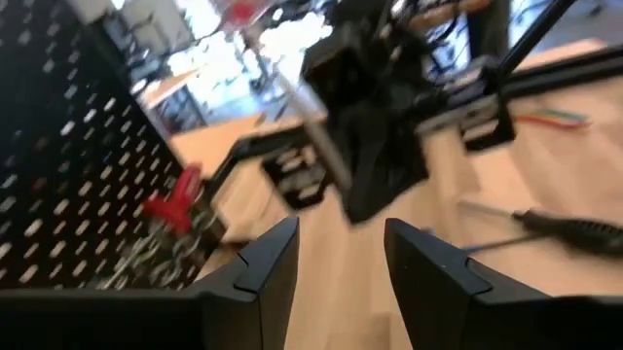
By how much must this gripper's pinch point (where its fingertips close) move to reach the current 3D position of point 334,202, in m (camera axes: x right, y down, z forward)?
(0.019, 0.018, 0.357)

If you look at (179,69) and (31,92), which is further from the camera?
(179,69)

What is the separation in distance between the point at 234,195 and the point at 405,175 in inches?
17.17

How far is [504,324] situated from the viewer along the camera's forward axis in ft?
0.160

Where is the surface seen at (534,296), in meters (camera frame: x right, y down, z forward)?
(0.040, 0.022, 0.057)

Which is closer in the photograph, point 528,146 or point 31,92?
point 31,92

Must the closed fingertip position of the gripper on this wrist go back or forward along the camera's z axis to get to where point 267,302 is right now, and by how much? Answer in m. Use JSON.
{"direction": "back", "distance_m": 0.046}

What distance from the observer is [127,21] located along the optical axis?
372.3cm

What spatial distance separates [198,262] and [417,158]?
0.986 ft

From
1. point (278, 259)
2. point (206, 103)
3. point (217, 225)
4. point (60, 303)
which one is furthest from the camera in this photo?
point (206, 103)

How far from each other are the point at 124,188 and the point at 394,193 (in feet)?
0.918

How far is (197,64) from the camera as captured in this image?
434.4 centimetres

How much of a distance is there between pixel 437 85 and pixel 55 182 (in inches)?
12.60

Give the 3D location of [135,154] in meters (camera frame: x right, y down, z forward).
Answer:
(-0.195, -0.026, 0.343)

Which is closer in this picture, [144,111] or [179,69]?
[144,111]

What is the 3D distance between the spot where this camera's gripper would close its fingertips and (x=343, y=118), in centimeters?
13.7

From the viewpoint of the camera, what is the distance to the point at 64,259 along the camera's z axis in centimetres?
27.0

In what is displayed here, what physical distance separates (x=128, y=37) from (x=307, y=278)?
448.5 cm

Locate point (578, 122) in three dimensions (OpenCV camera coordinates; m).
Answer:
(0.352, -0.074, 0.414)

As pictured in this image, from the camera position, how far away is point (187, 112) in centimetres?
413.3

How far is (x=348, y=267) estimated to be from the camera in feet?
1.169

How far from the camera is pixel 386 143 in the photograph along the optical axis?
20.0cm

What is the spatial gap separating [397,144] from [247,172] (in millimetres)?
487

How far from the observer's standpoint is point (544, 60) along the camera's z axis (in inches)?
22.03

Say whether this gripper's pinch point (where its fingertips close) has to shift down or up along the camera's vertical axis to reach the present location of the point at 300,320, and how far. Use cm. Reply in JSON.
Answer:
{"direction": "down", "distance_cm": 12.7}

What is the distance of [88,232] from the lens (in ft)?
0.946

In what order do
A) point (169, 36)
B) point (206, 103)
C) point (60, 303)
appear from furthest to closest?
point (206, 103) → point (169, 36) → point (60, 303)
